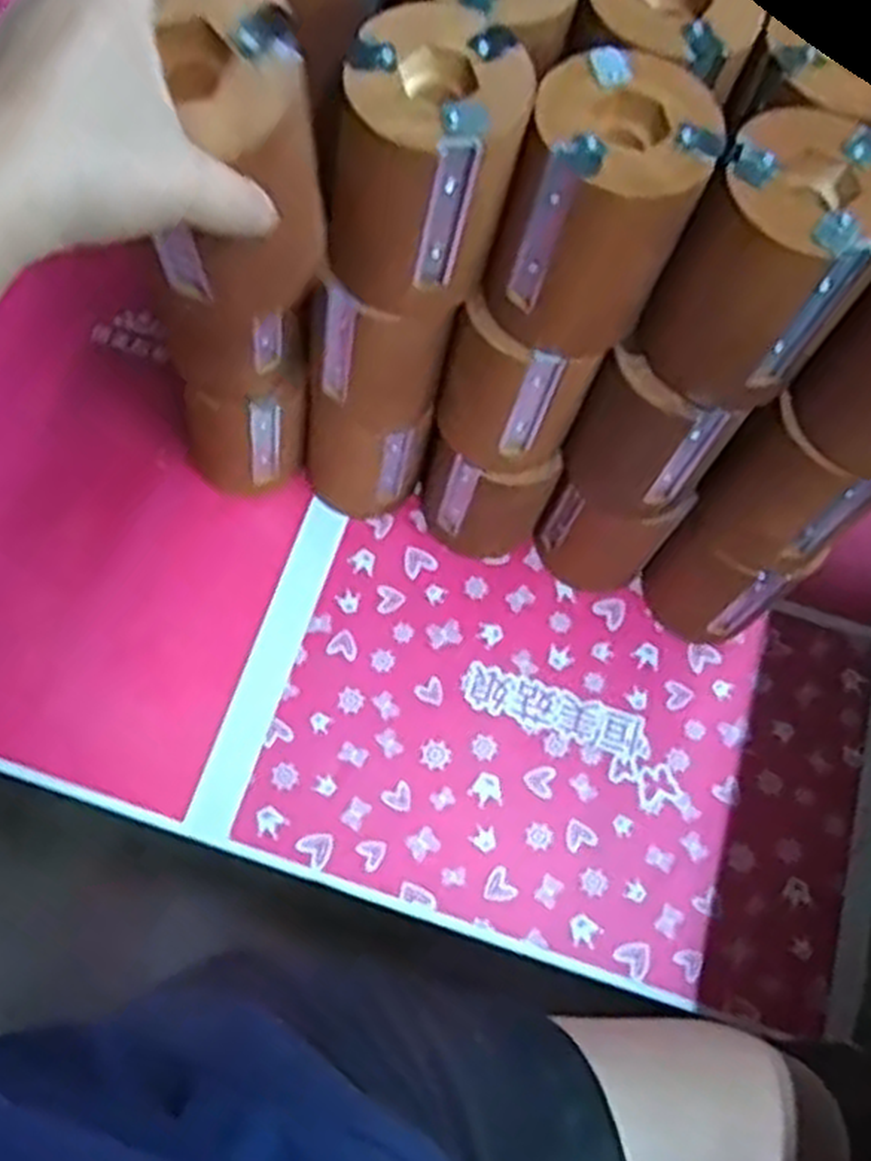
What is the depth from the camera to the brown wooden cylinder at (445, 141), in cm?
45.1
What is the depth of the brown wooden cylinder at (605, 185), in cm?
44.4
